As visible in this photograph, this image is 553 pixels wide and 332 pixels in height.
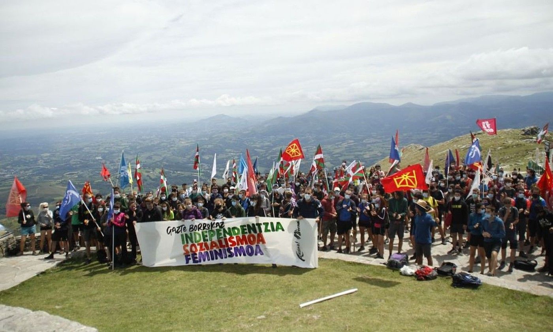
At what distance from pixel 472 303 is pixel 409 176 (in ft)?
14.4

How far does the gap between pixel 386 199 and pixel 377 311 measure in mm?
6703

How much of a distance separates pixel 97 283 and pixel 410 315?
9.92 m

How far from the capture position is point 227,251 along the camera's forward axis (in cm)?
1273

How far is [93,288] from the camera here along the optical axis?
454 inches

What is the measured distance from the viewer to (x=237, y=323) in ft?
26.5

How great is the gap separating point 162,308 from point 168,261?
376 cm

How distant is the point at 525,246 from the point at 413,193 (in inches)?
185

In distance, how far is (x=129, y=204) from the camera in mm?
14102

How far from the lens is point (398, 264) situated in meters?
11.2

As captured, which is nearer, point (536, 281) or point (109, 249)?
point (536, 281)

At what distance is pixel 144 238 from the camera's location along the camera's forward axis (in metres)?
13.2

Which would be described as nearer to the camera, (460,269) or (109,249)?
(460,269)

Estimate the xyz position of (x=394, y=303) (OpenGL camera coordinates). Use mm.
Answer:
(2907, -3373, -8703)

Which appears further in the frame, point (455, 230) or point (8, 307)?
point (455, 230)

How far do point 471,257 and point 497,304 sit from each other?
277 centimetres

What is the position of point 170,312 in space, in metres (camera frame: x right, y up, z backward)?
(-2.74, -3.77, -9.11)

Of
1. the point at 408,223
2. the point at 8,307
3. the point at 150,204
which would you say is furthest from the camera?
the point at 408,223

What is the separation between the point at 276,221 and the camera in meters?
12.5

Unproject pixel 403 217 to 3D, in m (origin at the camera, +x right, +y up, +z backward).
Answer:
(4.41, -1.78, -12.33)

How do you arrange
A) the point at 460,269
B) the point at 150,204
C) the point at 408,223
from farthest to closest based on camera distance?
the point at 408,223
the point at 150,204
the point at 460,269

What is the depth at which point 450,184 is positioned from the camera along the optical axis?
1958 cm

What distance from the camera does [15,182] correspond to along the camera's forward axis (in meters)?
15.3
